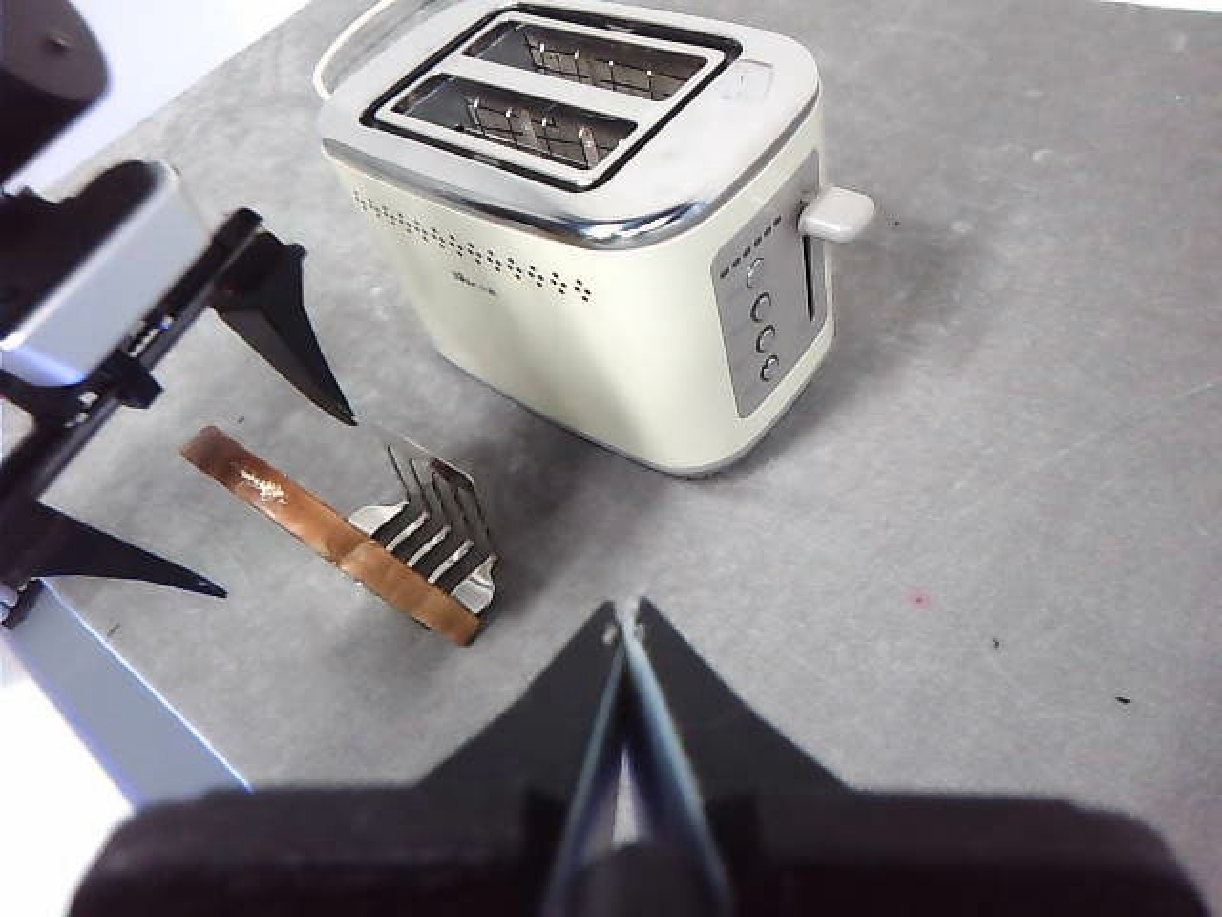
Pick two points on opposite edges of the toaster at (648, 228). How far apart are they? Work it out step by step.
True size ≈ 27.9 cm
Endpoints: (320, 121), (833, 289)
Apparent size = sqrt((833 - 320)^2 + (289 - 121)^2) = 540 px
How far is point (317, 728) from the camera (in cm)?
44.0
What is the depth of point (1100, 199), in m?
0.537
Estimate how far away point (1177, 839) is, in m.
0.328
